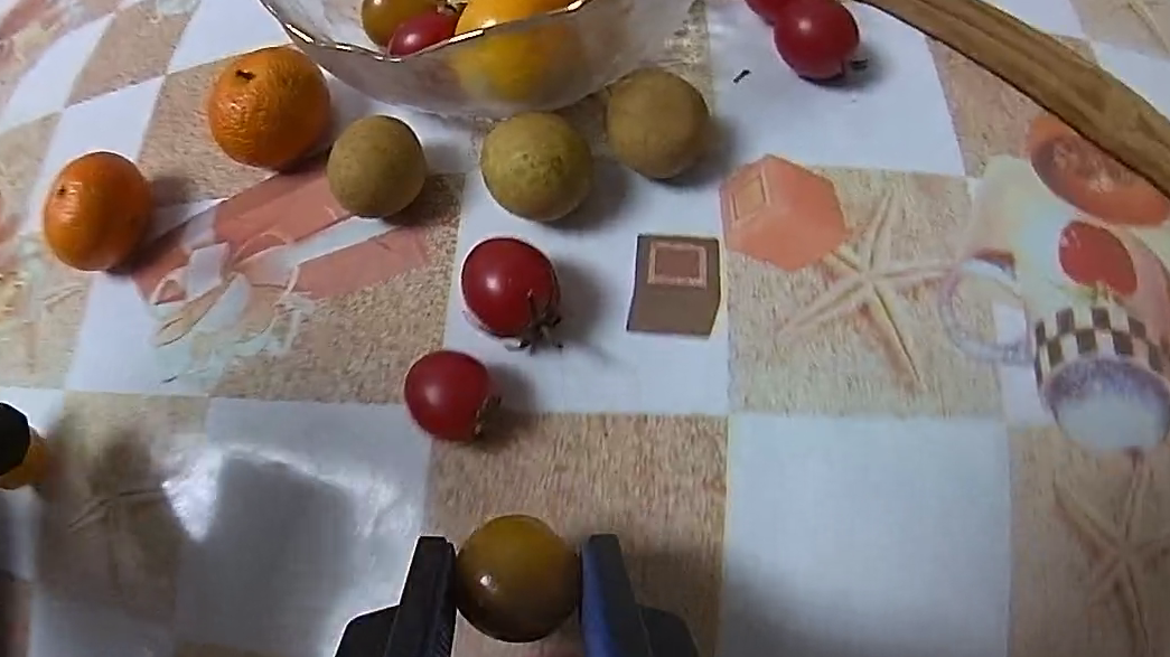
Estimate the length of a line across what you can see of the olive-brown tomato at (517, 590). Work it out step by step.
True size ≈ 2.2 cm
Edges: (517, 515), (517, 643)
Size in pixels = 643 - 515 = 128 px
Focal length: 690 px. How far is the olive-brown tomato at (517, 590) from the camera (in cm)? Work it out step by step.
Distance from the camera = focal length * true size / size in pixels = 690 * 2.2 / 128 = 11.9 cm
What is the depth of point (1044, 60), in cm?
13.6
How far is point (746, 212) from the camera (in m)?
0.155
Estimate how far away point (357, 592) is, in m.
0.151
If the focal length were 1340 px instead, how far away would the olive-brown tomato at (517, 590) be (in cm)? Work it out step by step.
Distance from the camera = focal length * true size / size in pixels = 1340 * 2.2 / 128 = 23.0 cm
